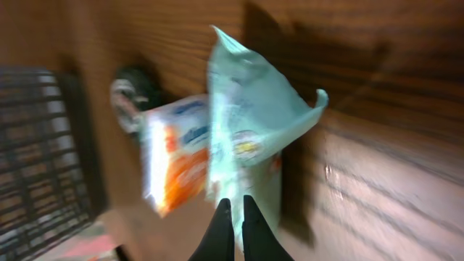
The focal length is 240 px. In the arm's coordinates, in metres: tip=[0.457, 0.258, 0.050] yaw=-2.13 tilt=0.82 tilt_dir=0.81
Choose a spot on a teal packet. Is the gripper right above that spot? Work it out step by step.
Teal packet: at (262, 116)
Where the gripper would land: (303, 172)
Offset right in the picture ≈ -0.003 m
Offset up in the picture ≈ 0.037 m
Picture right, in the arm's axes = (cos(yaw), sin(yaw)) = (cos(-2.13), sin(-2.13)) = (-0.531, -0.848)
Picture up, in the arm's axes = (-sin(yaw), cos(yaw)) = (0.848, -0.531)
Move = offset right × picture right + offset up × picture up = -0.003 × (-0.531, -0.848) + 0.037 × (0.848, -0.531) = (0.033, -0.017) m
New position = tip + move = (0.457, 0.258) + (0.033, -0.017) = (0.490, 0.241) m
Length of the move = √(0.033² + (-0.017)²) = 0.037 m
Lined up (within 0.02 m)? 0.037 ≥ 0.02, so no
